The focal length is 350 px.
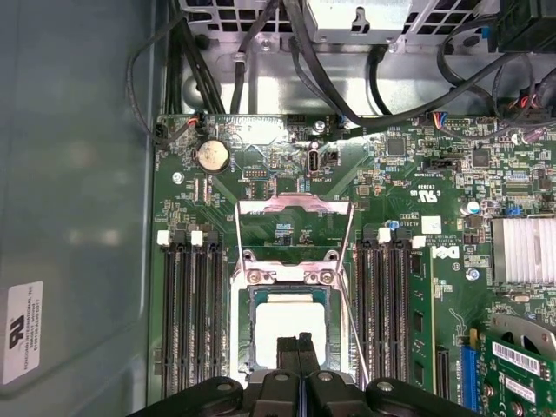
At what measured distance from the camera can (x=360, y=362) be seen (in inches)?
8.59

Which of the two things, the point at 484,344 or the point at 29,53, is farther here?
the point at 484,344

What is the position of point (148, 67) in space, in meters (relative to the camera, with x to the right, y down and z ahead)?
(-0.083, -0.095, 0.225)

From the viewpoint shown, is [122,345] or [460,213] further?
[460,213]

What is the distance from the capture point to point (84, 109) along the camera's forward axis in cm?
15.0

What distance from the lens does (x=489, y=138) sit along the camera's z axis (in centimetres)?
23.4

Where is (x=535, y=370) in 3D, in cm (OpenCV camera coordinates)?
(12.5, 7.6, 16.4)

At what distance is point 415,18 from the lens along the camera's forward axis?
228 mm

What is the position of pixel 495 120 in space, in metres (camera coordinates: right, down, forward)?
(0.151, -0.063, 0.235)

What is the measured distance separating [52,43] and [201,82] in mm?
123

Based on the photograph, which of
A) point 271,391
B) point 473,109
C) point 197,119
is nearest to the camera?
point 271,391

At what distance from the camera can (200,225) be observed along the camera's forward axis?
0.23m

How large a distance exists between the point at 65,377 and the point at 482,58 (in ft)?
1.05

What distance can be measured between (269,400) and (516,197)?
0.22m

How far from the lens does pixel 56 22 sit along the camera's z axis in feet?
0.43

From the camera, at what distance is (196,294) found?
218 millimetres

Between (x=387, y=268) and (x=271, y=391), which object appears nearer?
(x=271, y=391)

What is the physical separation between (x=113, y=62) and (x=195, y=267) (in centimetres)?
12.5

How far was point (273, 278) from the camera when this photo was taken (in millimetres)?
219

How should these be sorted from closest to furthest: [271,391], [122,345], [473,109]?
[271,391] < [122,345] < [473,109]

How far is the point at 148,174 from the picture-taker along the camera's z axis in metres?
0.22

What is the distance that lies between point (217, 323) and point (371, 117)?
0.17 meters

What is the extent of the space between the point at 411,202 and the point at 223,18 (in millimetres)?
177
